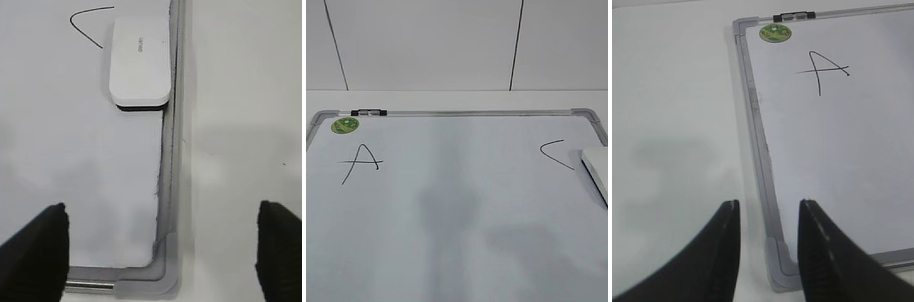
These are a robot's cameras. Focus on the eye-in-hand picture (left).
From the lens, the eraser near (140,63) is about 15.6 inches away.
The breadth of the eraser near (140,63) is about 2.4 inches.
